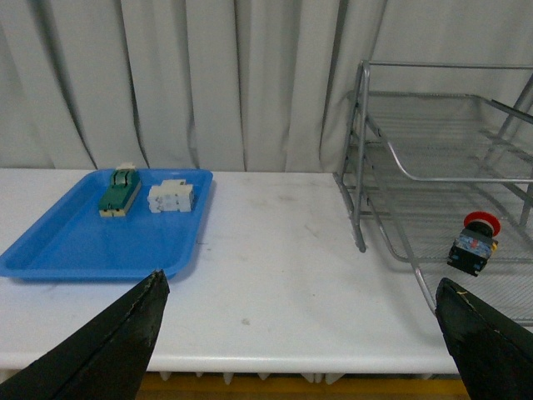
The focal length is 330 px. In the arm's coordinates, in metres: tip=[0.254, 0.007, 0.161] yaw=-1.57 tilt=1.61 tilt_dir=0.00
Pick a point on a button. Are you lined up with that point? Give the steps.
Button: pixel (474, 245)
Where the gripper would land if lowered vertically: below the picture
Gap right in the picture ≈ 0.219 m
Gap up in the picture ≈ 0.212 m
Picture right, in the arm's axes = (cos(yaw), sin(yaw)) = (cos(-1.57), sin(-1.57)) = (0.001, -1.000)
Picture up, in the arm's axes = (-sin(yaw), cos(yaw)) = (1.000, 0.001)
Move = gap right × picture right + gap up × picture up = 0.219 × (0.001, -1.000) + 0.212 × (1.000, 0.001) = (0.212, -0.219) m
Target = tip + move = (0.254, 0.007) + (0.212, -0.219) = (0.466, -0.212) m
Distance to move = √(0.212² + (-0.219)²) = 0.305 m
Lined up (within 0.02 m)? 0.305 ≥ 0.02, so no
